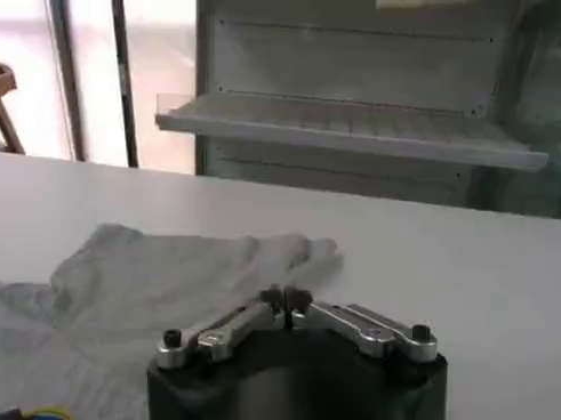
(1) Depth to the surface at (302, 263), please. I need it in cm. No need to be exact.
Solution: About 26 cm
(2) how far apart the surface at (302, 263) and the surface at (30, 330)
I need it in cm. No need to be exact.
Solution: About 16 cm
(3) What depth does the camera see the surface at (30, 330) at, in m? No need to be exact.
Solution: About 0.19 m
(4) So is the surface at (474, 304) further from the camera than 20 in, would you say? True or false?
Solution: False
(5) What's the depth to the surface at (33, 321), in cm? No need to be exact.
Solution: About 19 cm
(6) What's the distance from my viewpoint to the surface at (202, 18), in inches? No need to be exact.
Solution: About 47 in
